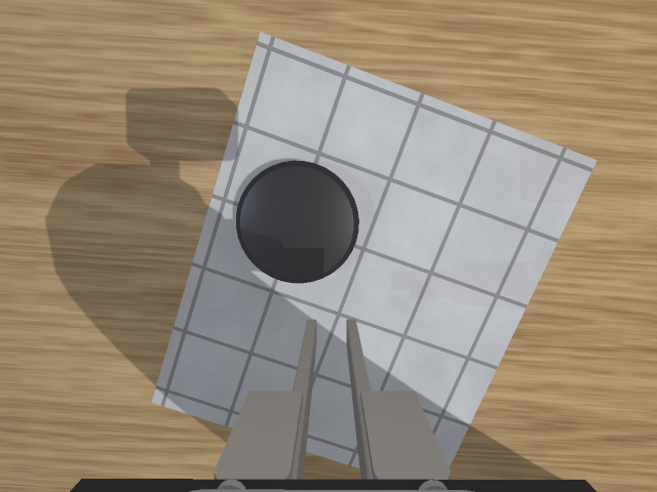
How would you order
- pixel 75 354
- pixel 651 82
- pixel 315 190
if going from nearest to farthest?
pixel 315 190, pixel 651 82, pixel 75 354

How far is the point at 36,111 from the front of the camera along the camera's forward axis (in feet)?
0.83

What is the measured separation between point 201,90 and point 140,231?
0.390 feet

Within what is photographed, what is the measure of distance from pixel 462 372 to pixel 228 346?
0.647 feet

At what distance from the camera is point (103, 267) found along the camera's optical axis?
0.899 feet

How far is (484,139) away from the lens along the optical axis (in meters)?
0.25

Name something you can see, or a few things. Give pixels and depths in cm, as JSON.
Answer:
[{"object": "can", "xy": [297, 221], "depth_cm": 22.8}]

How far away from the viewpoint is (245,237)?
0.756 ft

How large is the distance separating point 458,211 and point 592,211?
0.346 ft

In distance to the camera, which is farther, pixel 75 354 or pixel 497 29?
pixel 75 354

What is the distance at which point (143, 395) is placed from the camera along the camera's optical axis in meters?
0.29

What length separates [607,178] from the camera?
259mm

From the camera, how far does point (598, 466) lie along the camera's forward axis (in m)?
0.30

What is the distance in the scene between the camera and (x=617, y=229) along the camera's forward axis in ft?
0.87

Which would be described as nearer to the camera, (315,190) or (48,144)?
(315,190)

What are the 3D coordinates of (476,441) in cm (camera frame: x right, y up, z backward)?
(13.1, -17.3, -29.8)

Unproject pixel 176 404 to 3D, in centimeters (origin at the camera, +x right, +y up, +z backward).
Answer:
(-13.1, -13.7, -29.1)

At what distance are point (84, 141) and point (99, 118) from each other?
0.84 inches
